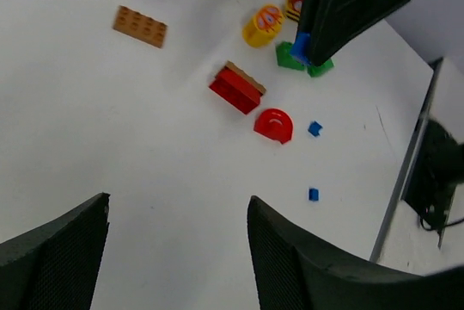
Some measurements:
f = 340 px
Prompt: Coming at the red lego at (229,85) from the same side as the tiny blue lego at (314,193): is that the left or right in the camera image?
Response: right

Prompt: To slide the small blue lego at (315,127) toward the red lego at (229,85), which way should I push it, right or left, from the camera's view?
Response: left

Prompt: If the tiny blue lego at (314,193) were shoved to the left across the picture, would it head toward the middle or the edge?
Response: the middle

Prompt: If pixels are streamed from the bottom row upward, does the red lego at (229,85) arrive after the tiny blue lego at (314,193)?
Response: yes

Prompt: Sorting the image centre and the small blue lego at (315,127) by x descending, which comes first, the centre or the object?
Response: the object

